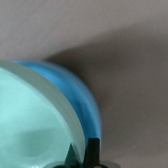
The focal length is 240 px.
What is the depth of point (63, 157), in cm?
19.0
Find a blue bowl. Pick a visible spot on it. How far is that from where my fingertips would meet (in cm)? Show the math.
Where the fingertips would meet: at (85, 151), depth: about 16.4 cm
Blue bowl: at (75, 94), depth: about 21.6 cm
Forward = object depth - fingertip depth = 21.6 - 16.4 = 5.2 cm
Right of the fingertips: about -1.3 cm
Down from the fingertips: about -3.3 cm
Total distance = sqrt(forward^2 + right^2 + down^2) = sqrt(5.2^2 + (-1.3)^2 + (-3.3)^2) = 6.3 cm
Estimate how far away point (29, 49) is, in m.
0.248
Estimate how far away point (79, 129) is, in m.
0.146
